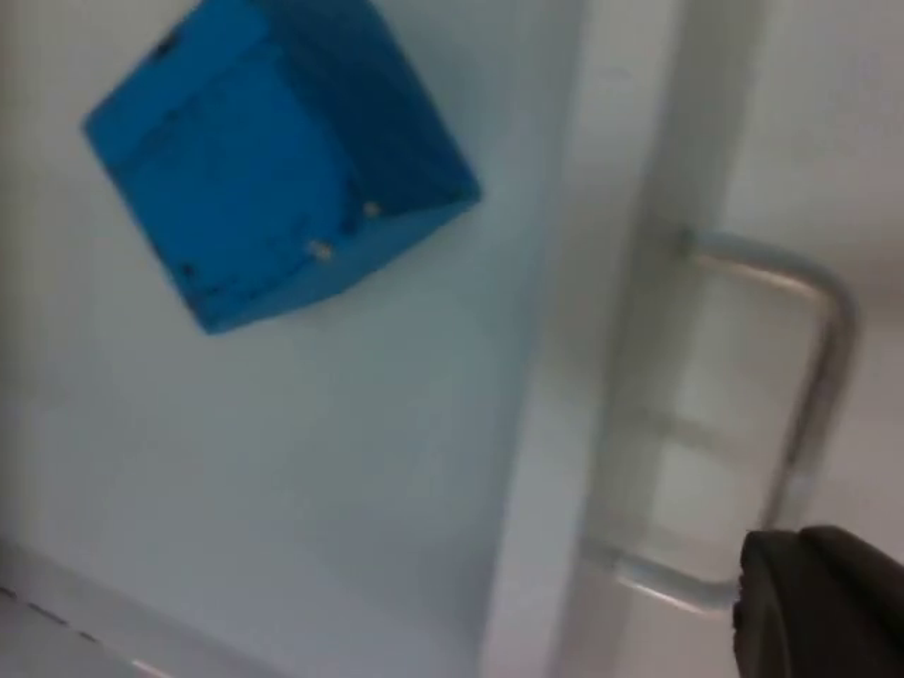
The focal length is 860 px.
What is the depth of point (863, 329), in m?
0.165
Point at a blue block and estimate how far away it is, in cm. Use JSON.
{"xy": [270, 157], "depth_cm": 15.8}
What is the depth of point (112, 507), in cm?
27.8
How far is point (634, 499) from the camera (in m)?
0.193
